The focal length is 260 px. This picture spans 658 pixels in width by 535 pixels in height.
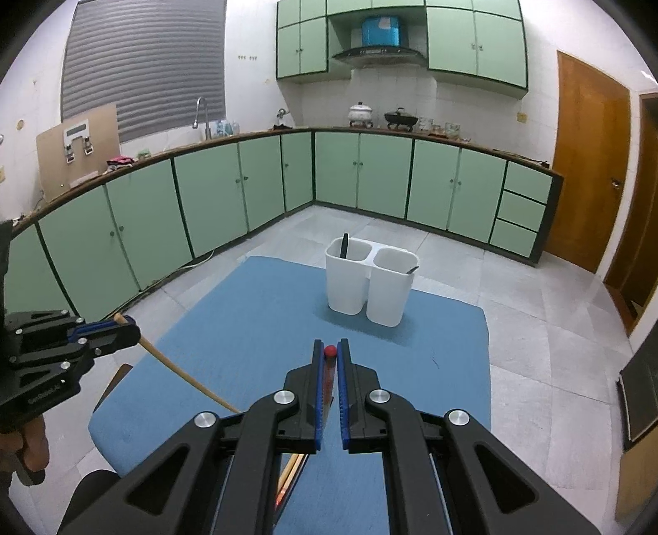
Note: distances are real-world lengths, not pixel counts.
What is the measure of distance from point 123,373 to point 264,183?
5.372ft

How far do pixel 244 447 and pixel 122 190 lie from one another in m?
1.482

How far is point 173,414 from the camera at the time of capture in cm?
27.9

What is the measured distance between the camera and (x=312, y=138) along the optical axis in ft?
7.162

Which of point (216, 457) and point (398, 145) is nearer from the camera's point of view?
point (216, 457)

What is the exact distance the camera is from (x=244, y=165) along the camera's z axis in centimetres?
164.4

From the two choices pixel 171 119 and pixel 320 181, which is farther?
pixel 320 181

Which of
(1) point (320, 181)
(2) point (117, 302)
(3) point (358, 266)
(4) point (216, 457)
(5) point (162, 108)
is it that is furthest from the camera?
(1) point (320, 181)

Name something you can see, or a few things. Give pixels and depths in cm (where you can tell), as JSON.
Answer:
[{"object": "red-ended chopstick", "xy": [329, 375]}, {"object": "white two-compartment holder", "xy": [370, 285], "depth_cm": 41.9}]

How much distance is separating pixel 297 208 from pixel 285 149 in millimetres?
614

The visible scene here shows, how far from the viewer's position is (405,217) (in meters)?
2.097

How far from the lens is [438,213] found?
1.902 metres

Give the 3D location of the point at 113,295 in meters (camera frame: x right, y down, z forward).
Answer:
(-1.229, 0.139, 1.072)

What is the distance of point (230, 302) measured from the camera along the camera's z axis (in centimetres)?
49.9

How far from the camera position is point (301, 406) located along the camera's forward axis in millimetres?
81

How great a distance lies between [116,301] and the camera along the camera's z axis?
109.4cm

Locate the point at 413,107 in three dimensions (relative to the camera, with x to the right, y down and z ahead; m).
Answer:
(0.806, -1.552, 2.024)

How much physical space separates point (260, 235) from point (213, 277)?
0.603 metres
